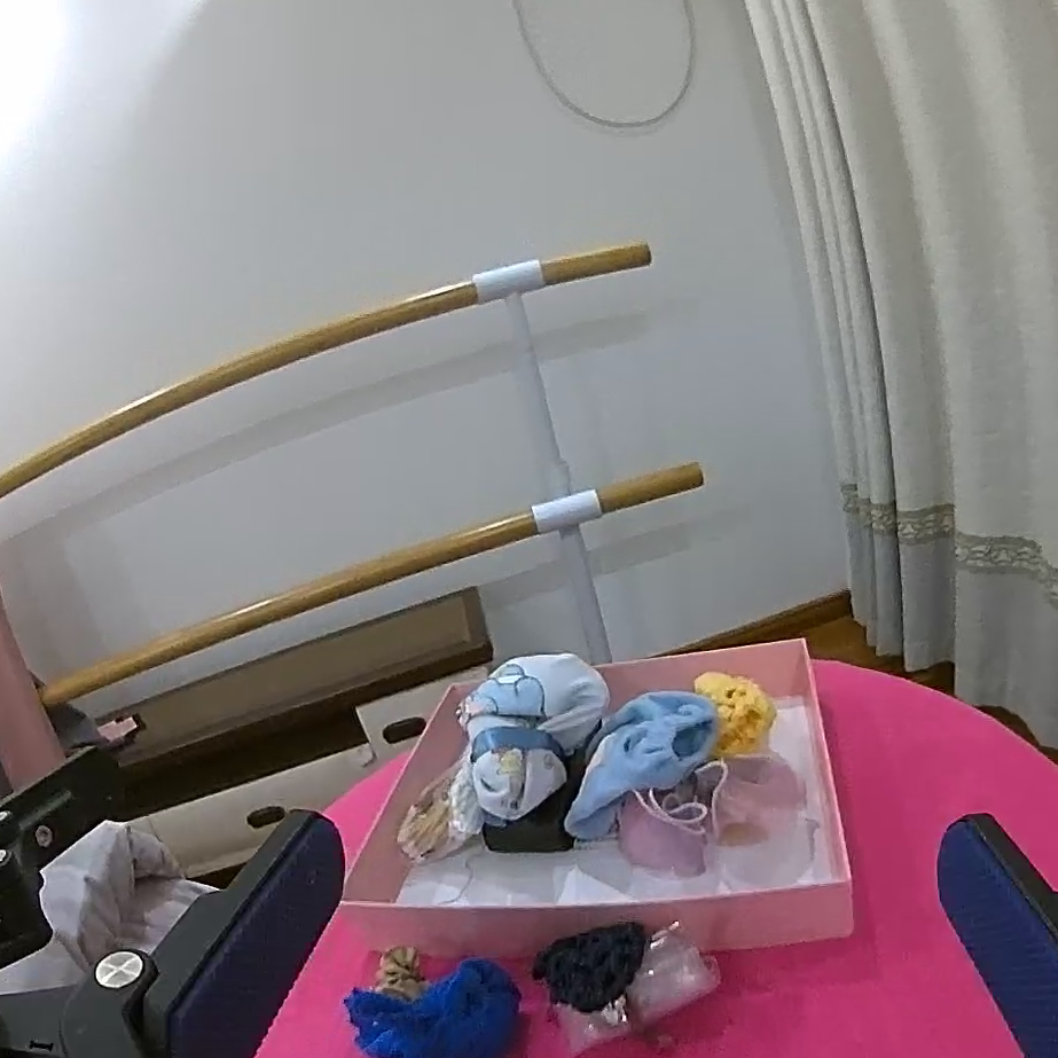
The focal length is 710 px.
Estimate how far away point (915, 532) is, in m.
1.50
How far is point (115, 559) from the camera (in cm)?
144.4
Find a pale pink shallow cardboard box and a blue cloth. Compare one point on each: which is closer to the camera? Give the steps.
Pale pink shallow cardboard box: pixel (813, 910), depth ~ 32.7 cm
Blue cloth: pixel (659, 735), depth ~ 41.2 cm
Comparison: 32.7 < 41.2
Closer: pale pink shallow cardboard box
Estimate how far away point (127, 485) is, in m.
1.39
